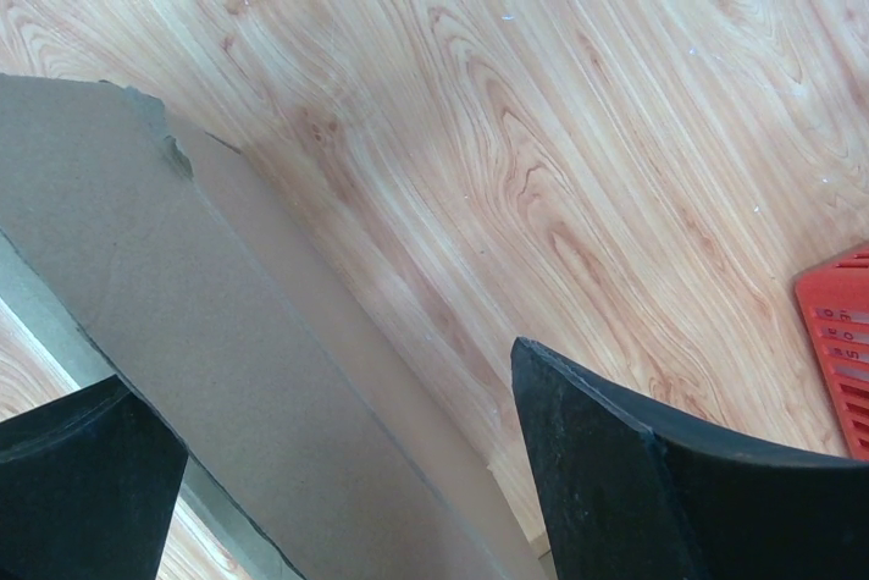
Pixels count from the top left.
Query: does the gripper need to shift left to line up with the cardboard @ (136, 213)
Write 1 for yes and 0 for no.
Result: 1
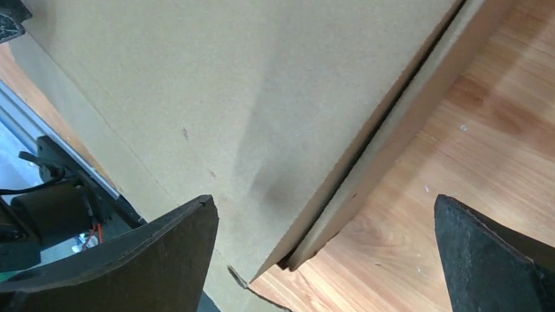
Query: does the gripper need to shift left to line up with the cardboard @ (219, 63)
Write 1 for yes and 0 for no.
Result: 1
